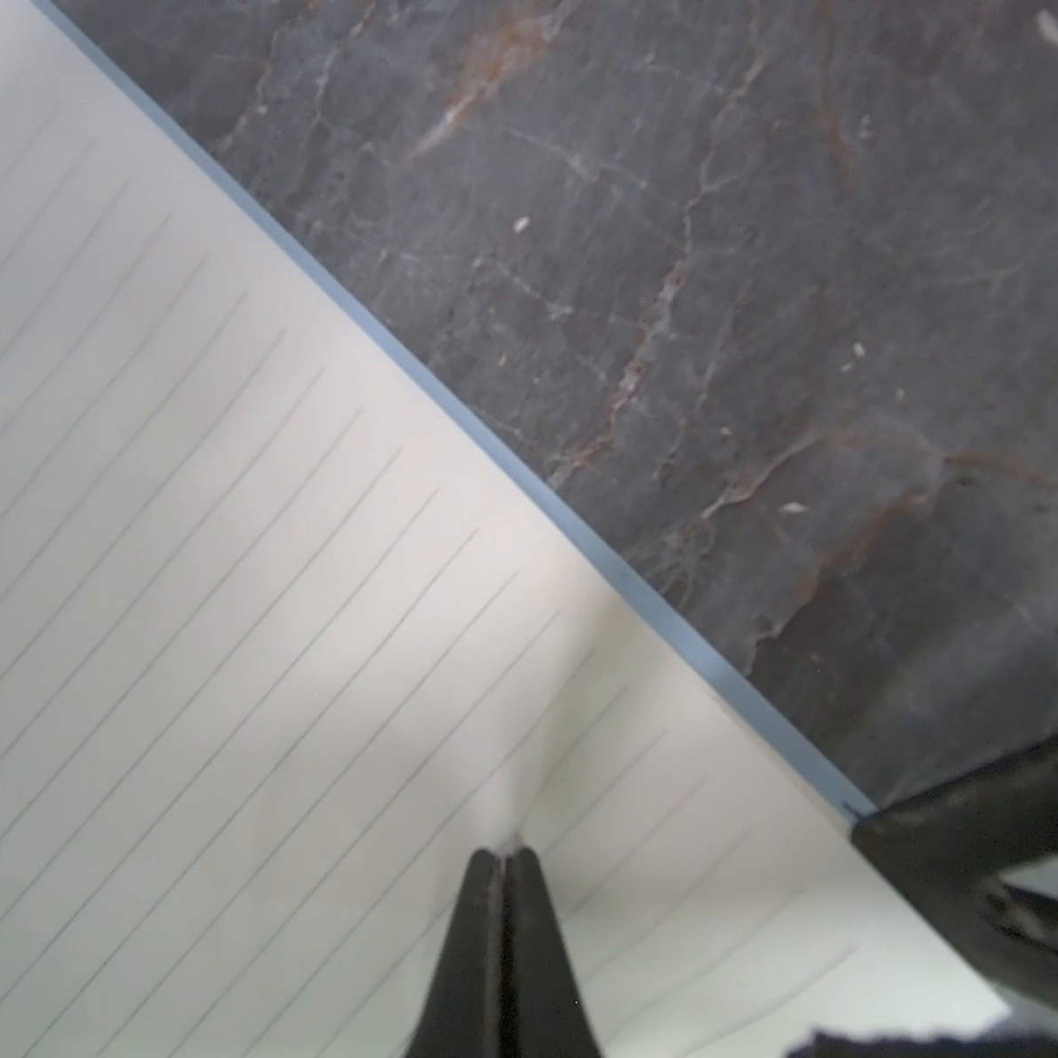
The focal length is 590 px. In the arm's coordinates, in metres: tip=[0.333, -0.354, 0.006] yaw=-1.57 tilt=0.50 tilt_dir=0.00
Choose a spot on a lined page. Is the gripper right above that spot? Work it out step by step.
Lined page: at (137, 644)
Going straight down, the gripper lands at: (505, 853)
Gap right in the image ~ -0.063 m
Gap up in the image ~ 0.033 m
Image right, in the arm's axes = (cos(yaw), sin(yaw)) = (cos(-1.57), sin(-1.57)) = (0.001, -1.000)
Image up, in the arm's axes = (-sin(yaw), cos(yaw)) = (1.000, 0.001)
Move = gap right * image right + gap up * image up = -0.063 * (0.001, -1.000) + 0.033 * (1.000, 0.001) = (0.033, 0.063) m
Goal = tip + move = (0.333, -0.354) + (0.033, 0.063) = (0.366, -0.291) m
Length of the move = sqrt(0.033**2 + 0.063**2) = 0.071 m
Lined up (within 0.02 m)? 0.071 >= 0.02, so no
